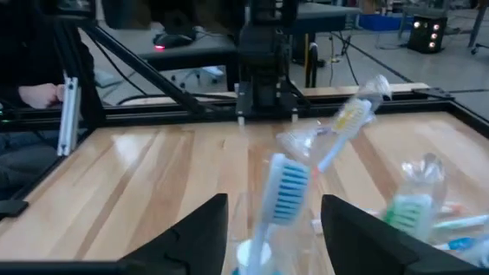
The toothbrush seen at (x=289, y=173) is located 1.3 cm from the end effector's fingertips.
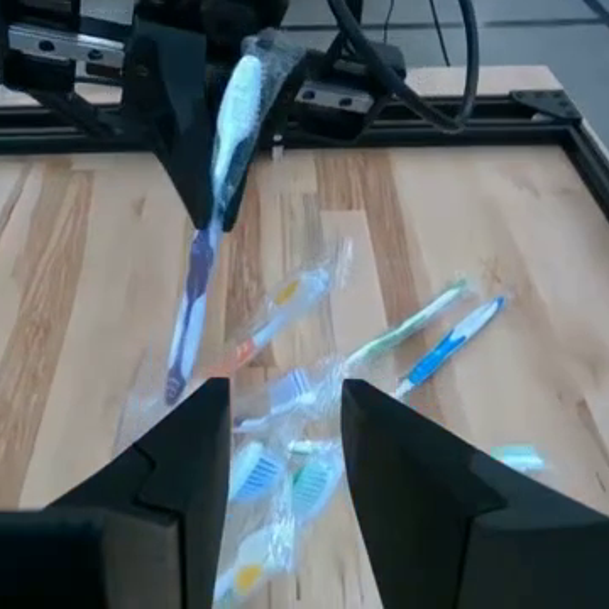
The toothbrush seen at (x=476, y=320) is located 37.1 cm from the end effector's fingertips.
